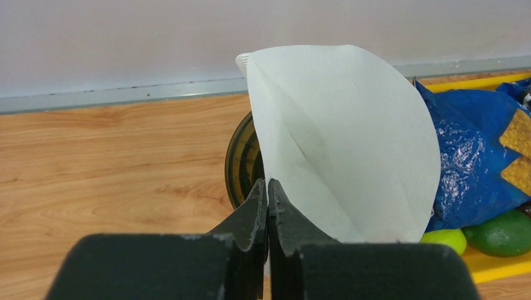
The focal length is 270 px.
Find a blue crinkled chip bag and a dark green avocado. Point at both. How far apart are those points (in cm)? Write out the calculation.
Blue crinkled chip bag: pixel (476, 150), depth: about 27.7 cm
Dark green avocado: pixel (504, 232), depth: about 31.9 cm
Offset across the image: about 11.7 cm
Depth offset = 31.9 - 27.7 = 4.2 cm
Total distance = sqrt(offset across the image^2 + depth offset^2) = sqrt(11.7^2 + 4.2^2) = 12.4 cm
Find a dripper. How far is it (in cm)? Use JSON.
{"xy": [240, 165], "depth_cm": 16.8}
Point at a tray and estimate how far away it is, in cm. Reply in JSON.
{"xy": [501, 268], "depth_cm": 30.8}
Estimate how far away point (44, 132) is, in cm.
37.2
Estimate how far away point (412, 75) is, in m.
0.446
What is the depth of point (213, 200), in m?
0.366
